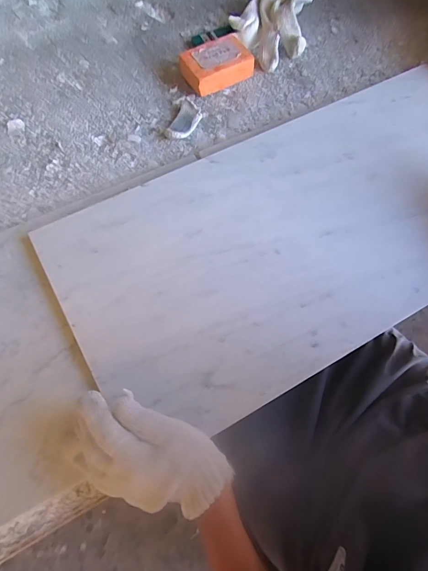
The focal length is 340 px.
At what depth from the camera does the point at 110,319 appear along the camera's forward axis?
0.39 metres

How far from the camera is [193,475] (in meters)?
0.29

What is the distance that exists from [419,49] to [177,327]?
1.895 ft

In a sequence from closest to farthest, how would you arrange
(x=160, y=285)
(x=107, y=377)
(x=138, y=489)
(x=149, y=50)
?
(x=138, y=489)
(x=107, y=377)
(x=160, y=285)
(x=149, y=50)

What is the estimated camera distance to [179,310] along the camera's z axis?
0.39m

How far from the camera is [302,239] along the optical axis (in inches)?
16.42

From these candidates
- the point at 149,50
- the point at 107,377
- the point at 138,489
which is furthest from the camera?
the point at 149,50

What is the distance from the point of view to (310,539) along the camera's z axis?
0.37 metres

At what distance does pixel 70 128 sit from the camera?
19.96 inches

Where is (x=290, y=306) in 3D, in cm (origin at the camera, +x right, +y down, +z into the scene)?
(9.2, 2.6, 39.0)

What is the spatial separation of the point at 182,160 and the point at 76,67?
233 millimetres

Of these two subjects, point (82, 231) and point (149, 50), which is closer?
point (82, 231)

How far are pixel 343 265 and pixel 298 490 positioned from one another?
0.28 m

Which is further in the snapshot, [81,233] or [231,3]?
[231,3]

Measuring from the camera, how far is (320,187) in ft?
1.43

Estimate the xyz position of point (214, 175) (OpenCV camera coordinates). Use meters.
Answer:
(0.004, -0.137, 0.444)

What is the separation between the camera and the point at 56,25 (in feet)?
1.92

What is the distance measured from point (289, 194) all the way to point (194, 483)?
34.4 cm

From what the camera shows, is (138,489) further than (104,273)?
No

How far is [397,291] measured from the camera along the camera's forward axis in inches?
15.34

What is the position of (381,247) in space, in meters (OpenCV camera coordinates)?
(0.211, -0.046, 0.409)

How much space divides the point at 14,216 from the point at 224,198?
0.873 feet

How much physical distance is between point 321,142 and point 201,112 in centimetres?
17.3
